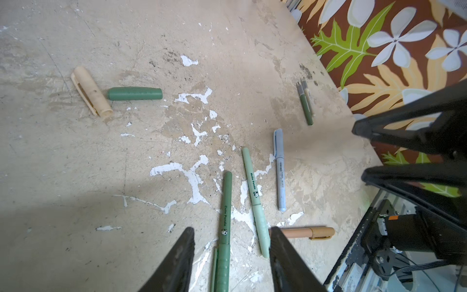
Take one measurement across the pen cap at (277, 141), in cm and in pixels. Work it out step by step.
Physical size ≈ 5.2 cm
Edges: (277, 129), (279, 157)
Size in pixels = √((279 − 277)² + (157 − 129)²) = 28 px
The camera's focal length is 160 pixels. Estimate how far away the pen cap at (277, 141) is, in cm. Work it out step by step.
Distance from the camera = focal length × physical size / size in pixels = 160 × 5.2 / 28 = 29.7 cm
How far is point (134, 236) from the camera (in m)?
0.15
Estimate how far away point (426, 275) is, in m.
0.38
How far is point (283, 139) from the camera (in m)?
0.32
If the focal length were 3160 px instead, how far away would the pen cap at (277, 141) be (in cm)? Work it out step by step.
Distance from the camera = focal length × physical size / size in pixels = 3160 × 5.2 / 28 = 586.9 cm
